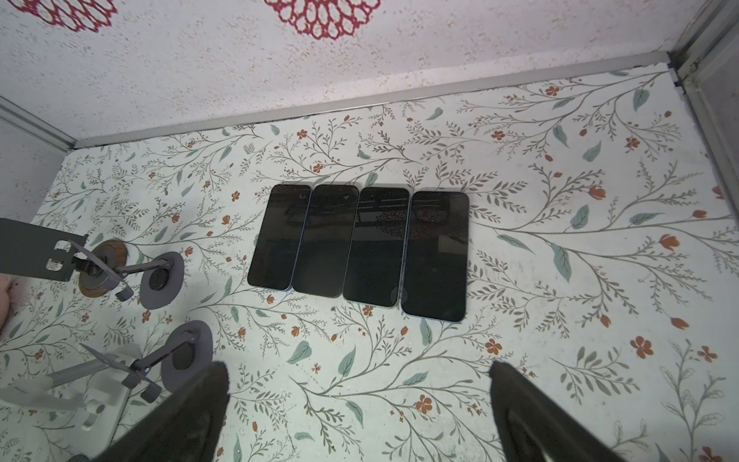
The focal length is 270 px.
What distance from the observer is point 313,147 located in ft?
1.431

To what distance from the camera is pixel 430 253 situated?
0.330 metres

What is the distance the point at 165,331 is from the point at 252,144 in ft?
0.997

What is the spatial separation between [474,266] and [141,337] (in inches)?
18.73

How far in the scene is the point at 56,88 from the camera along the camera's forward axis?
501 mm

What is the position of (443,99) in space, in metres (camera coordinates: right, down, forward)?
(0.110, -0.186, 0.408)

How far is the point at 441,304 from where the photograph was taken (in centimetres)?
31.0

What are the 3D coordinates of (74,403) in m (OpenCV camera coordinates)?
(-0.363, 0.198, 0.328)

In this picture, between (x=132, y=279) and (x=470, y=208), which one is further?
(x=132, y=279)

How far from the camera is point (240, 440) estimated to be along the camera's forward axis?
1.042 feet

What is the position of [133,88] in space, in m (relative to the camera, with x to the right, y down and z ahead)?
(-0.451, -0.254, 0.495)

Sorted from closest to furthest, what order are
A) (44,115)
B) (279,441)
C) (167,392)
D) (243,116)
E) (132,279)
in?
1. (279,441)
2. (167,392)
3. (132,279)
4. (243,116)
5. (44,115)

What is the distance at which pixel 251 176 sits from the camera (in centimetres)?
44.8

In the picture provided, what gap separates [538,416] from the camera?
0.240ft

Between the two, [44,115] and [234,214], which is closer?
[234,214]

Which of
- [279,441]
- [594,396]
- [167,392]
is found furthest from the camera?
[167,392]

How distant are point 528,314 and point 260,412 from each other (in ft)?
1.046

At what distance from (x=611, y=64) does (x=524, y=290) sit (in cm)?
33.3

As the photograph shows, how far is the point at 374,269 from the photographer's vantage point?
0.341m

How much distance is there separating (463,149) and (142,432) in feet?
1.280

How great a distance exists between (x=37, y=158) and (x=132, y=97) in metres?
0.330

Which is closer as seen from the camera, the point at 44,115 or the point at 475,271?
the point at 475,271

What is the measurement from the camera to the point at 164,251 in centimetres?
43.8
